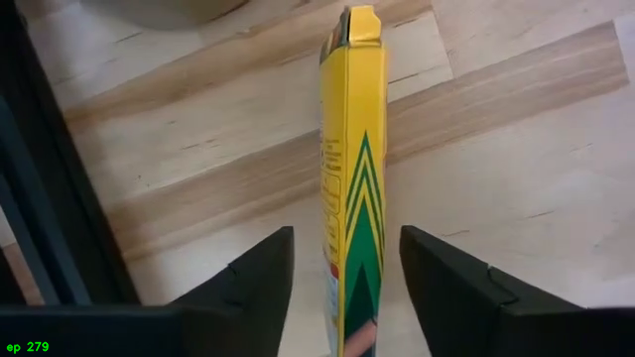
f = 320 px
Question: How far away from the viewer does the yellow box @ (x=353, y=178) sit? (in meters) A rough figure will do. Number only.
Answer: 0.09

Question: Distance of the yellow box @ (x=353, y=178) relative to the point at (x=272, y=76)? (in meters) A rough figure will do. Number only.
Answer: 0.06

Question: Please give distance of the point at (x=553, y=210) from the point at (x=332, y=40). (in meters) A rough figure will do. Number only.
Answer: 0.10

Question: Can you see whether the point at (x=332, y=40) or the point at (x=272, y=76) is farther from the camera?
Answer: point at (x=272, y=76)

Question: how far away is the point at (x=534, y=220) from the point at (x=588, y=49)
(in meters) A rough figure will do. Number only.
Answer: 0.06

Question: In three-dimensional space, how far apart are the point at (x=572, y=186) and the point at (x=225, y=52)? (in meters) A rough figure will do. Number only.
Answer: 0.14

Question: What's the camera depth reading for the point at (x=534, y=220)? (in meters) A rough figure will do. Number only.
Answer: 0.12

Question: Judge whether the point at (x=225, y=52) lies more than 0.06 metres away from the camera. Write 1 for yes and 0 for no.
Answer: 1

